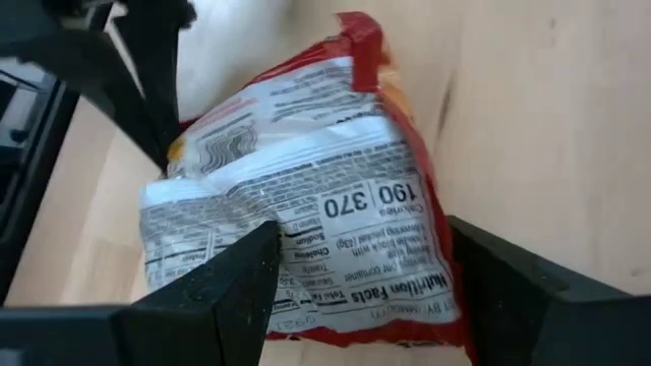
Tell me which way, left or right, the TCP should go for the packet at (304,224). left
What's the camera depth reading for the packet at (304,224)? 10 cm
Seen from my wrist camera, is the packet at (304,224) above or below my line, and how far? up 1 cm
